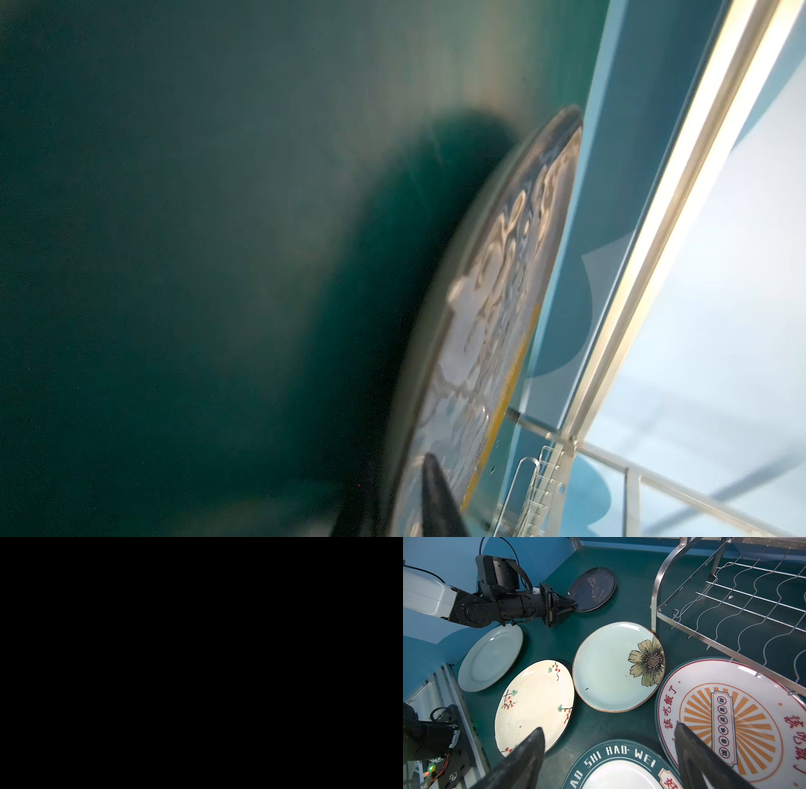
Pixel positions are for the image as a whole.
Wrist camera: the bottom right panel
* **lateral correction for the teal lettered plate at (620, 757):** right
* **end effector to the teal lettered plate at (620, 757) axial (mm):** 70
